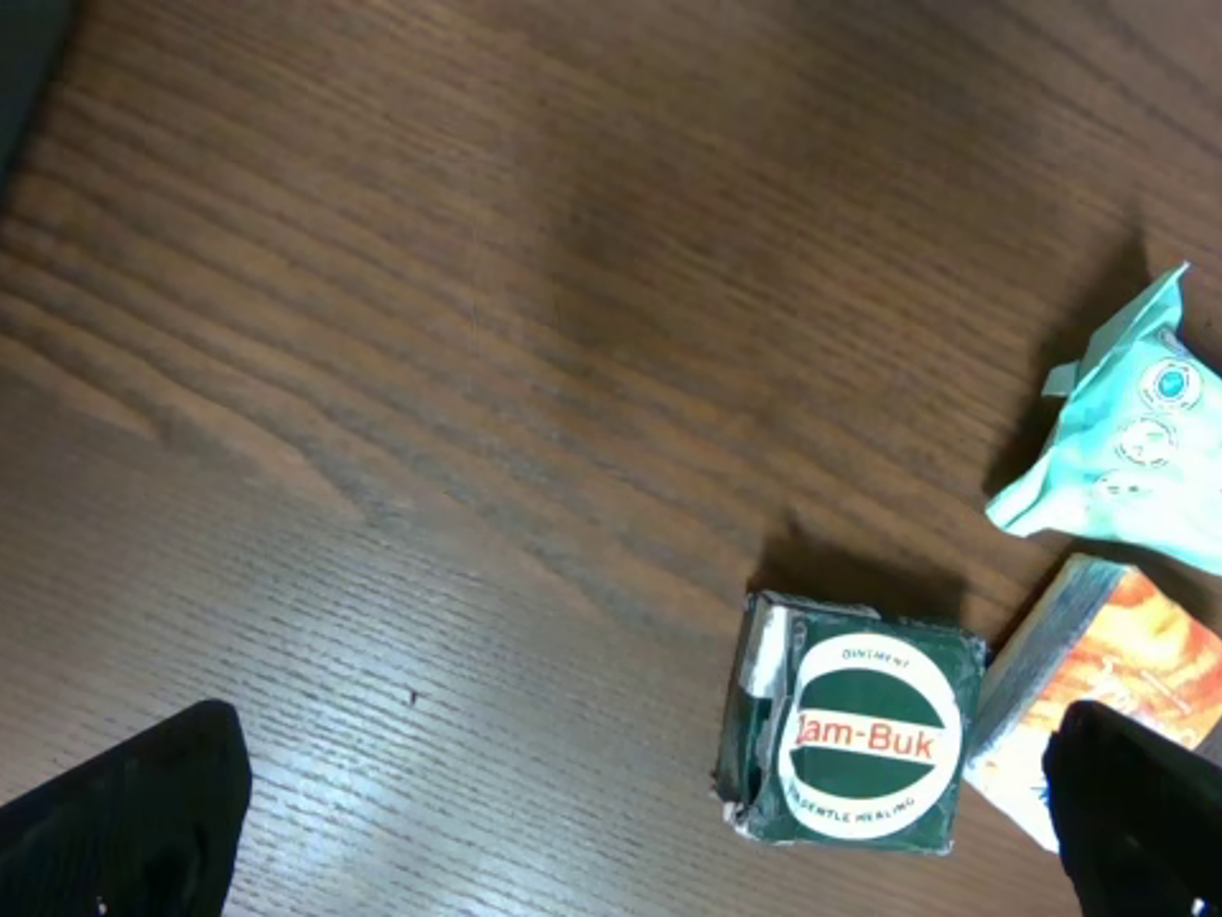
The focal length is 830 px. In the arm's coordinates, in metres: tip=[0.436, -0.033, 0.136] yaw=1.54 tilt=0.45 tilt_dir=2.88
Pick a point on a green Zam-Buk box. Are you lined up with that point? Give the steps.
Green Zam-Buk box: at (856, 683)
Going straight down, the gripper lands at: (582, 567)
Error right in the picture ≈ 0.071 m
Error up in the picture ≈ -0.027 m
Picture right, in the arm's axes = (cos(yaw), sin(yaw)) = (cos(1.54), sin(1.54)) = (0.031, 1.000)
Picture up, in the arm's axes = (-sin(yaw), cos(yaw)) = (-1.000, 0.031)
Move = error right × picture right + error up × picture up = 0.071 × (0.031, 1.000) + (-0.027) × (-1.000, 0.031) = (0.029, 0.070) m
New position = tip + move = (0.436, -0.033) + (0.029, 0.070) = (0.465, 0.037) m
Length of the move = √(0.029² + 0.070²) = 0.076 m
Lined up (within 0.02 m)? 0.076 ≥ 0.02, so no
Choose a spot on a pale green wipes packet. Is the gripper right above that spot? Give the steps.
Pale green wipes packet: at (1174, 472)
Going straight down, the gripper lands at: (582, 567)
Error right in the picture ≈ 0.150 m
Error up in the picture ≈ 0.030 m
Picture right, in the arm's axes = (cos(yaw), sin(yaw)) = (cos(1.54), sin(1.54)) = (0.031, 1.000)
Picture up, in the arm's axes = (-sin(yaw), cos(yaw)) = (-1.000, 0.031)
Move = error right × picture right + error up × picture up = 0.150 × (0.031, 1.000) + 0.030 × (-1.000, 0.031) = (-0.025, 0.151) m
New position = tip + move = (0.436, -0.033) + (-0.025, 0.151) = (0.411, 0.118) m
Length of the move = √((-0.025)² + 0.151²) = 0.153 m
Lined up (within 0.02 m)? 0.153 ≥ 0.02, so no
